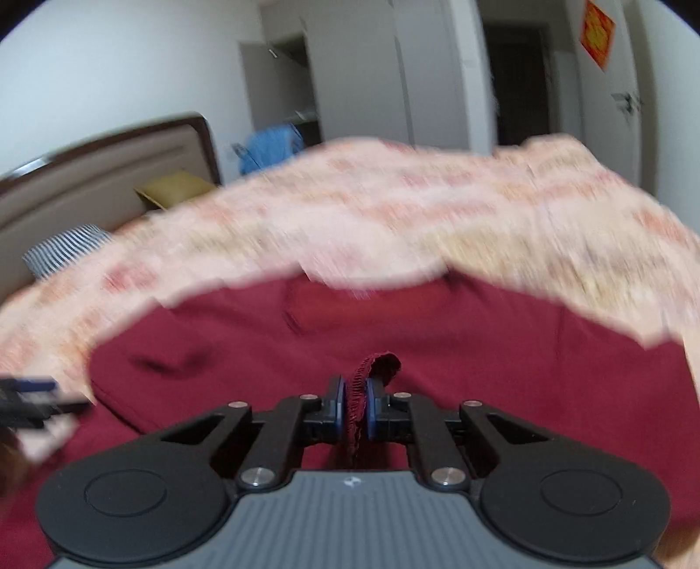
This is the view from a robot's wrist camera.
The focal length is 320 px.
Out of the surface at (x=183, y=139) and the surface at (x=626, y=252), which is closer in?
Answer: surface at (x=626, y=252)
Out of the surface at (x=257, y=556) and the surface at (x=556, y=151), which is closer in?
Answer: surface at (x=257, y=556)
Out of the surface at (x=392, y=300) and the surface at (x=393, y=140), which is closer in?
Answer: surface at (x=392, y=300)
So how far away from us is the surface at (x=107, y=378) in this picture? (in centimeters) Digits only.
Answer: 20.2
need distance the surface at (x=257, y=556) to the surface at (x=107, y=378)
(in centimeters) Digits only.
Answer: 24.8
The surface at (x=626, y=252) is how far from the surface at (x=393, y=140)? (in centimeters) Digits only.
Answer: 255.4
